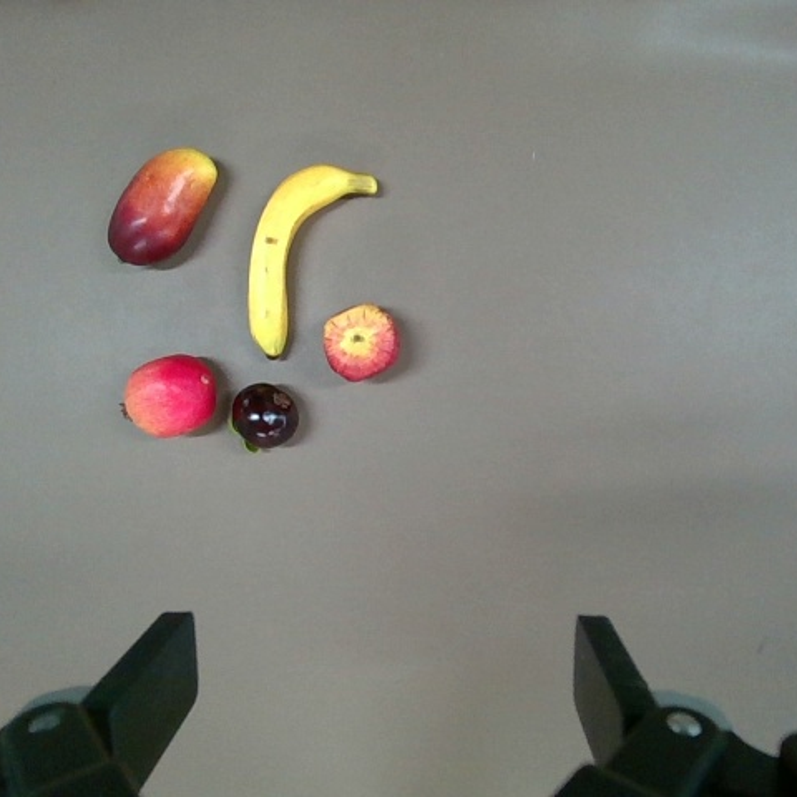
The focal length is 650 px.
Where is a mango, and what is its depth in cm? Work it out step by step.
Position in the image: (160, 206)
Endpoints: (131, 263), (189, 147)
Size in pixels = √((189 - 131)² + (263 - 147)²) = 130 px
Actual size ≈ 11.6 cm
Depth = focal length × actual size / size in pixels = 650 × 11.6 / 130 = 58.0 cm
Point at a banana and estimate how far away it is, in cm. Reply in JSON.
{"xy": [311, 190], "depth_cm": 57.8}
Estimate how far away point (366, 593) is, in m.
0.636
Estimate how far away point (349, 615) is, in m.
0.638
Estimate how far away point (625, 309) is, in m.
0.614
